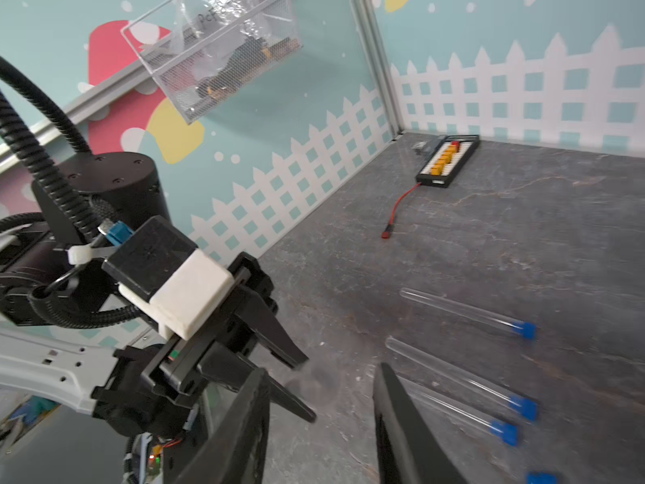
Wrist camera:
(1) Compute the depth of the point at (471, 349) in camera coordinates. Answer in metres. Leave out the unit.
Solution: 0.330
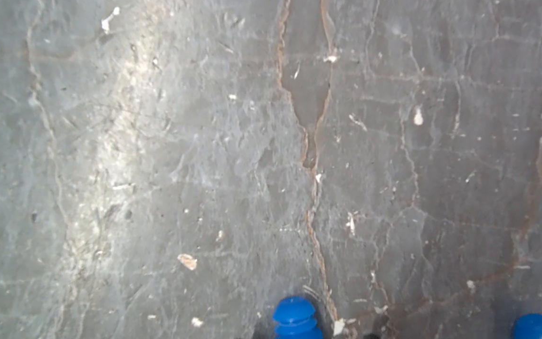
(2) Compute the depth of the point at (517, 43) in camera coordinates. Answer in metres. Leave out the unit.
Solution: 0.105
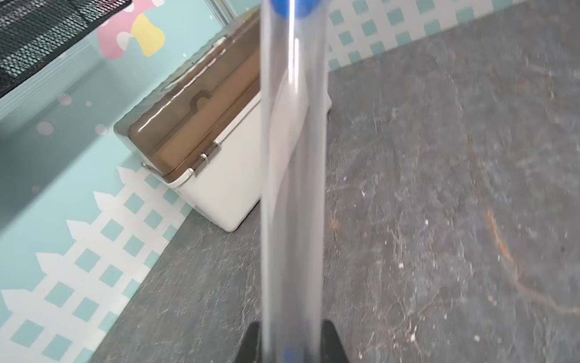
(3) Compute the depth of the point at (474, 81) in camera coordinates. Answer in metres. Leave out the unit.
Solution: 0.422
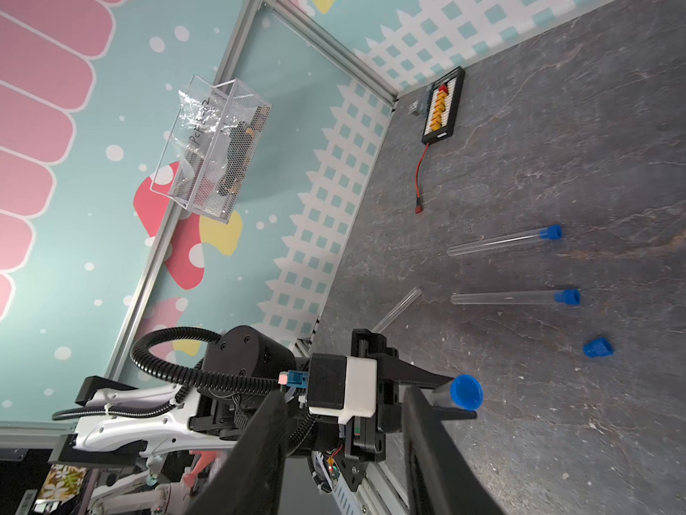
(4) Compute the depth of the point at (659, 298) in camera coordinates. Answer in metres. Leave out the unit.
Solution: 0.275
